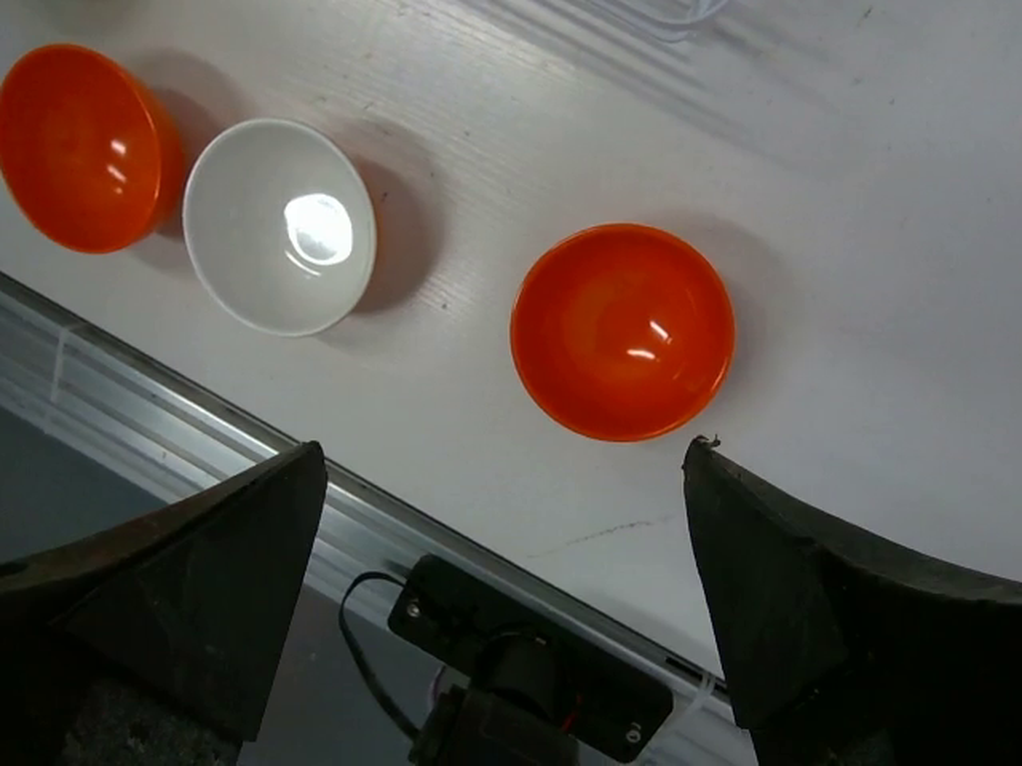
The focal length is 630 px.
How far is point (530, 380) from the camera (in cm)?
33.0
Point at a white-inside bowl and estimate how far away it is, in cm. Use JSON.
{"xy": [278, 208], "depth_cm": 38.7}
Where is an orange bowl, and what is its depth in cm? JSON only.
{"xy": [623, 319], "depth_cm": 34.7}
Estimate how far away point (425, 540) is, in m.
0.43
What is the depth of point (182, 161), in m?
0.37
